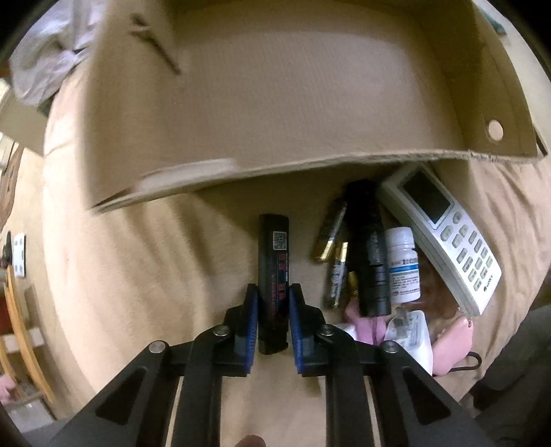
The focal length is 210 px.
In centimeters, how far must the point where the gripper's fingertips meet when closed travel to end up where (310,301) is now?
2.6

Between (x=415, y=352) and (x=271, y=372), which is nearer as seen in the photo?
(x=415, y=352)

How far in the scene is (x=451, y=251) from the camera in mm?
95

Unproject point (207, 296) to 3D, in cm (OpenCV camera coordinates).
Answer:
(-3.9, 3.7, 11.7)

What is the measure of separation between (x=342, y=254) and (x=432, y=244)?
58 millimetres

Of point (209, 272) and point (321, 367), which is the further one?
point (209, 272)

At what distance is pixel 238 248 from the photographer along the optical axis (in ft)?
0.40

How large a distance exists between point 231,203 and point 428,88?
21.1 centimetres

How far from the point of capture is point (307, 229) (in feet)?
0.41

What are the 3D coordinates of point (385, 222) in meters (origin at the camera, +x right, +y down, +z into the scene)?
(0.074, -0.008, 0.127)

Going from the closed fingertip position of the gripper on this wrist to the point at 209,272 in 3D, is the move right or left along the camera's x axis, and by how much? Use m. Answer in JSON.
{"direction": "left", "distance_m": 0.037}

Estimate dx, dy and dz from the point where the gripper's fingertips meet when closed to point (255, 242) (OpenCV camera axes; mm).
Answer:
(-10, -30, -8)

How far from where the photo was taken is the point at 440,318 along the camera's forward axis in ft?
0.38

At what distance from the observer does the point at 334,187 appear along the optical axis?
12.9 cm

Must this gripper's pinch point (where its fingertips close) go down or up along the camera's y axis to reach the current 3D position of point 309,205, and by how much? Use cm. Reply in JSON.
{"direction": "up", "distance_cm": 5.2}

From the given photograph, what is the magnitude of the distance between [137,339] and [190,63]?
0.673ft

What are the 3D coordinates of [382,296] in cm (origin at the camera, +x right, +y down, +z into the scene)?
(5.9, 3.4, 10.0)

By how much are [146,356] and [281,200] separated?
10.7 centimetres

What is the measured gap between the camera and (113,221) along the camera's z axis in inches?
4.77

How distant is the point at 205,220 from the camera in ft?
0.41

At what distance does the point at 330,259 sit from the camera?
0.12 meters

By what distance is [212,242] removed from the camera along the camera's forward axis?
12.2 cm

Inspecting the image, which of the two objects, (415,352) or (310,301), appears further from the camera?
(310,301)

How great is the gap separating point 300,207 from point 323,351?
83 millimetres

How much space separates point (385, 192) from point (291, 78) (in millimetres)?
102
